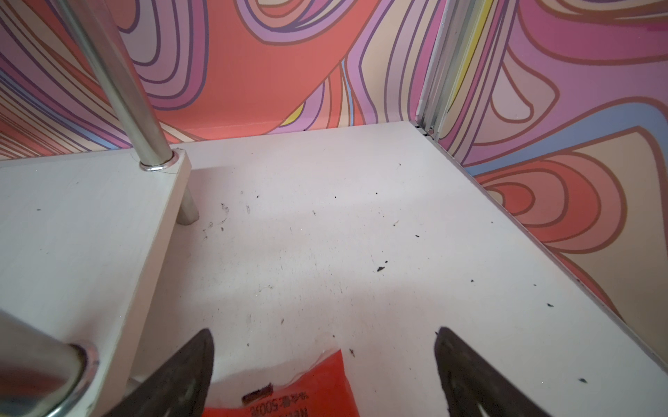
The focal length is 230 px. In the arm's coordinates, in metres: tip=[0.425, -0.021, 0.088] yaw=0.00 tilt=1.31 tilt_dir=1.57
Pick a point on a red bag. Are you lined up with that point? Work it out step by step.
Red bag: pixel (318, 395)
Going straight down, the gripper lands at: (319, 384)
Error right in the image ≈ 0.000 m
Error up in the image ≈ -0.005 m
Image right, in the arm's axes = (cos(yaw), sin(yaw)) = (cos(0.00), sin(0.00)) = (1.000, 0.000)
Image up, in the arm's axes = (-sin(yaw), cos(yaw)) = (0.000, 1.000)
Move = error right * image right + error up * image up = 0.000 * (1.000, 0.000) + (-0.005) * (0.000, 1.000) = (0.000, -0.005) m
Target = tip + move = (0.425, -0.021) + (0.000, -0.005) = (0.425, -0.026) m
Length of the move = sqrt(0.000^2 + (-0.005)^2) = 0.005 m
Lined up (within 0.02 m)? 0.005 < 0.02, so yes
